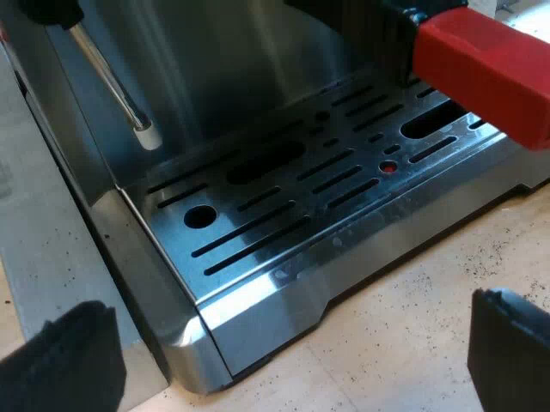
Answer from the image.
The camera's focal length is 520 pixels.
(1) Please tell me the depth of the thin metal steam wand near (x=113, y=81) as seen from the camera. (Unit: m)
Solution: 0.275 meters.
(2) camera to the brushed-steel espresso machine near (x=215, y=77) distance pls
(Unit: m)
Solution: 0.313 meters.
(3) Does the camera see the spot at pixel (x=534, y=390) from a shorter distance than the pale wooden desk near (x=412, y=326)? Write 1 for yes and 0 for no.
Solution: 1
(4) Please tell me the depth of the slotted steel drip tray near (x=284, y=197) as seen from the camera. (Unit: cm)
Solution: 29.5 centimeters.
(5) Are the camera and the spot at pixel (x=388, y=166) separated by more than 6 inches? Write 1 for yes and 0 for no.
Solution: 1
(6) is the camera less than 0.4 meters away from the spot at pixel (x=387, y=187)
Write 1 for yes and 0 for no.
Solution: 1
